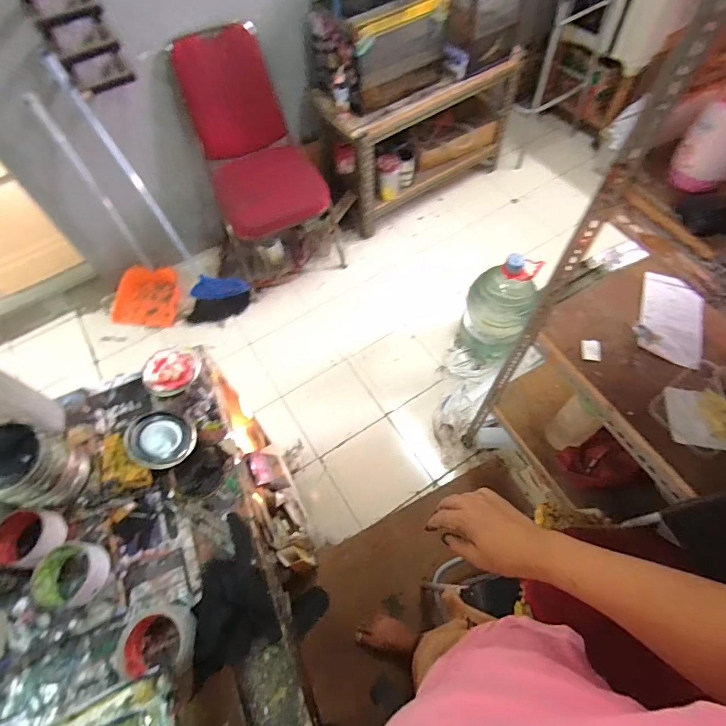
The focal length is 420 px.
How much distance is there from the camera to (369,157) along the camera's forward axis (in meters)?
1.784

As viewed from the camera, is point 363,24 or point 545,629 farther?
point 363,24

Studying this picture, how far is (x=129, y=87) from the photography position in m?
1.400

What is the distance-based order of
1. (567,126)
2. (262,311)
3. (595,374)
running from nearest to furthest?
1. (595,374)
2. (262,311)
3. (567,126)

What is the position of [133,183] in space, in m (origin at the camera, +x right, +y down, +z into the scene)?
(-0.879, -0.686, 1.596)

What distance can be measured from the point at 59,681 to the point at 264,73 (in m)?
2.014

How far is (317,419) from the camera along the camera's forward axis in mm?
1679

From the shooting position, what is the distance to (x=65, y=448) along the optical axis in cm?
64.0

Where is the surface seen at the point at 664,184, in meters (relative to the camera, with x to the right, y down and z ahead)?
(0.392, -0.232, 0.544)

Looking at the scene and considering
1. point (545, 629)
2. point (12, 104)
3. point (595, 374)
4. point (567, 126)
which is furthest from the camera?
point (567, 126)

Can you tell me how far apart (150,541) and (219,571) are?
15.0 centimetres

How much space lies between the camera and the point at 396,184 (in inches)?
79.38

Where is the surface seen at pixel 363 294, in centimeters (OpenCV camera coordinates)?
(0.4, -34.8, 212.5)

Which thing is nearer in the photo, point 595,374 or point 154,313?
point 595,374

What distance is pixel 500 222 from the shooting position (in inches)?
82.95

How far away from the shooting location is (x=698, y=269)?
50.9cm

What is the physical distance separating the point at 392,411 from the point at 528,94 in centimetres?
168.9

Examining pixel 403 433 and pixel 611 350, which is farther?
pixel 403 433

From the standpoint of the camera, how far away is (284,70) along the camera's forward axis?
1794 mm

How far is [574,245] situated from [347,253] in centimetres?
147.8

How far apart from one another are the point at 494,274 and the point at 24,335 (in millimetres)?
2037

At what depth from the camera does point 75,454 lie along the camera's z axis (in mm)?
665

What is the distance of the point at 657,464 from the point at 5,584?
1.032 meters
